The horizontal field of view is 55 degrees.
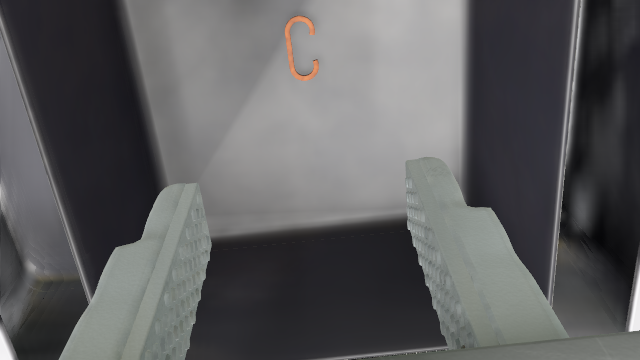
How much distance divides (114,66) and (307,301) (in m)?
0.15

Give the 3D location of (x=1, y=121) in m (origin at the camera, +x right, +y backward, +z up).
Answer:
(-0.173, -0.330, 0.032)

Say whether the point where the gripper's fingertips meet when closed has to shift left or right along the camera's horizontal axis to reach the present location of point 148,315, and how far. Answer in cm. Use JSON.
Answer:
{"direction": "left", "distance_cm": 2.7}

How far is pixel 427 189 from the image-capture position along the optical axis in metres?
0.14

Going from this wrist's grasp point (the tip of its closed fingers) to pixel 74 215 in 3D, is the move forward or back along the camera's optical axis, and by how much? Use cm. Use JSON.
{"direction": "forward", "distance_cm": 8.2}

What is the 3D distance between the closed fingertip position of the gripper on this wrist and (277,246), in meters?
0.19

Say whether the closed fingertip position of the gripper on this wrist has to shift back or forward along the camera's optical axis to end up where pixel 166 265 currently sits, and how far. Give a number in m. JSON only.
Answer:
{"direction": "back", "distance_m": 0.039}

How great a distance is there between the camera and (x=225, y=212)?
1.172ft

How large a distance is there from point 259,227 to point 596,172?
190 millimetres

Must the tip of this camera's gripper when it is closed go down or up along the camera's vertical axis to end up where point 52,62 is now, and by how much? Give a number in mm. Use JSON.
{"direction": "up", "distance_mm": 52}

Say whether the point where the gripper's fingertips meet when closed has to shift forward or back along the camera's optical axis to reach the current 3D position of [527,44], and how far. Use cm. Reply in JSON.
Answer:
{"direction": "forward", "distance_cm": 8.8}

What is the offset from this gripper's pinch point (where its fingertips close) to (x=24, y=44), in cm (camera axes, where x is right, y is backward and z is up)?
(-10.2, -5.3, 5.5)

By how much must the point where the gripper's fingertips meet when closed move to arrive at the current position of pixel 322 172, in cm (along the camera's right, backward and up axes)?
(0.5, -18.5, 1.1)

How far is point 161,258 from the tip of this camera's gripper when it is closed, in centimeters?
4.8

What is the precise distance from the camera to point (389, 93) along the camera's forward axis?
1.080ft

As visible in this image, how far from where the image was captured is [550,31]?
0.23m

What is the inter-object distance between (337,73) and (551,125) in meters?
0.12

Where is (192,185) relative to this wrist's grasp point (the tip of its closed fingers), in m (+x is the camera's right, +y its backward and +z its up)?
(-0.029, 0.006, 0.005)

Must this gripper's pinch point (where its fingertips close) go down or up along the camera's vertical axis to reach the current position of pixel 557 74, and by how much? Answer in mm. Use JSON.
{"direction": "up", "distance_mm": 46}

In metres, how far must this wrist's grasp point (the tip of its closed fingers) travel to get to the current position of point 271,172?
0.18
